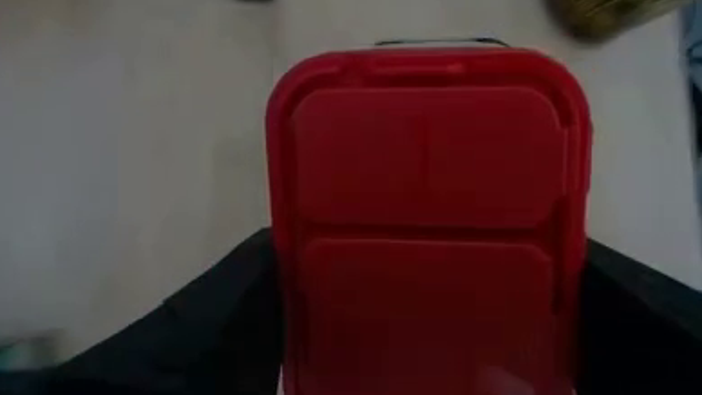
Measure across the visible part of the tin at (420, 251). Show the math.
Actual size ≈ 4.7 cm
Edge pixels: (275, 251), (585, 251)
Apparent size = 585 - 275 = 310 px
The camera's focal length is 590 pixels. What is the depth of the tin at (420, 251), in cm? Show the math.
Depth = focal length · actual size / apparent size = 590 · 4.7 / 310 = 8.9 cm
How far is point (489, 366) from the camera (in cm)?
8.9
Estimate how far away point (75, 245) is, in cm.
32.1
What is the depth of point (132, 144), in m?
0.339
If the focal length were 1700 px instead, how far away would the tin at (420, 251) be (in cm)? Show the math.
Depth = focal length · actual size / apparent size = 1700 · 4.7 / 310 = 25.8 cm
